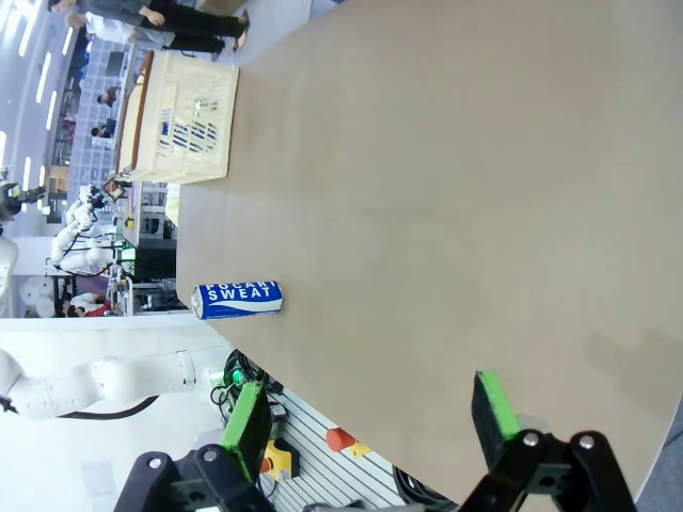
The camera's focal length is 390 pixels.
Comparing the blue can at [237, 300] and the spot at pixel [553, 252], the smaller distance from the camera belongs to the spot at pixel [553, 252].
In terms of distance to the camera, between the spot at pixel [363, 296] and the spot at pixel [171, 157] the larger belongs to the spot at pixel [171, 157].
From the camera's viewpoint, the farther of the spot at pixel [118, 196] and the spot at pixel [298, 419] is the spot at pixel [118, 196].
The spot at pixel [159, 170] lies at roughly 67.3 centimetres from the camera.
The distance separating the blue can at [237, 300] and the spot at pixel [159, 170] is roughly 34.8 centimetres.
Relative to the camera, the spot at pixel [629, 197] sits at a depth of 19.4 centimetres.
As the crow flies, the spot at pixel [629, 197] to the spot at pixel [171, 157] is 70.9 centimetres.
